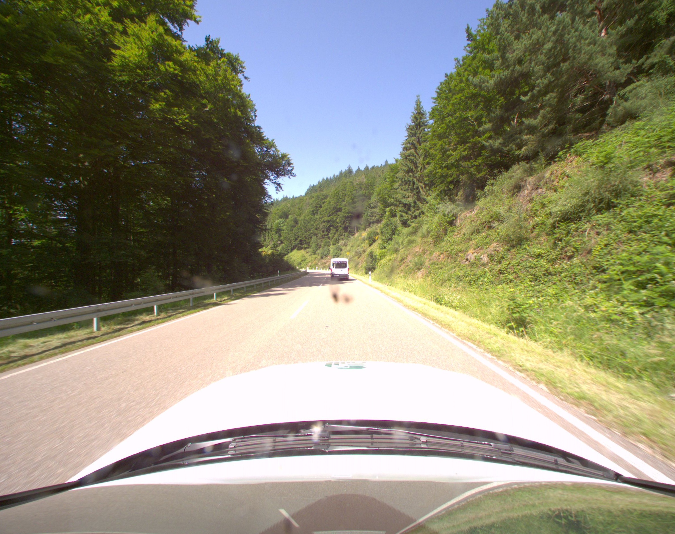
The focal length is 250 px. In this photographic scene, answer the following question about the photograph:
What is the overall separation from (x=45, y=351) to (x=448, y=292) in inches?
477

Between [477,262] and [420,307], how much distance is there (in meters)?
7.30

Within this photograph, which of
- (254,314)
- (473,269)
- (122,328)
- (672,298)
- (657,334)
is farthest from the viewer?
(473,269)

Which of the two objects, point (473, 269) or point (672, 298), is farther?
point (473, 269)

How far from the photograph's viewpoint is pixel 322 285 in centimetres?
2137

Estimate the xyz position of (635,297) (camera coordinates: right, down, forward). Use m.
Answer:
(6.27, 0.67, 5.40)

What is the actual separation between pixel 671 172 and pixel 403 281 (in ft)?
45.4

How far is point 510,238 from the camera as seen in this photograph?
44.1 feet

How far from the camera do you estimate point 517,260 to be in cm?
1135

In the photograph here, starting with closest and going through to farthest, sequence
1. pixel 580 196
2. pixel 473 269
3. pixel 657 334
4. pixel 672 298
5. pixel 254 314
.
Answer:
pixel 657 334, pixel 672 298, pixel 254 314, pixel 580 196, pixel 473 269

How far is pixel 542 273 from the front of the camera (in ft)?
32.0

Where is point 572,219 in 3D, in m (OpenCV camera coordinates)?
(8.93, -1.76, 9.78)

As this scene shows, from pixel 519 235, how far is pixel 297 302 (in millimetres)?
11074

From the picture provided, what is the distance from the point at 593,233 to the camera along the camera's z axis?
8526 millimetres

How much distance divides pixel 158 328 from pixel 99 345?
156 cm

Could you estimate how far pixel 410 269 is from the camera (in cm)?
2401

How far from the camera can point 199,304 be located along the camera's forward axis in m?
11.0

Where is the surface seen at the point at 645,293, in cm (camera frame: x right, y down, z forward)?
(597, 54, 498)

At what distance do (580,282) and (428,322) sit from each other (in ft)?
17.2

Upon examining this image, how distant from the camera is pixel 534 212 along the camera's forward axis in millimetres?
13015

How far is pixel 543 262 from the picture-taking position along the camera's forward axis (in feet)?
33.1

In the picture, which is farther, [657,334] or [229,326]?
[229,326]

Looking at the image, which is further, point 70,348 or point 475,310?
point 475,310
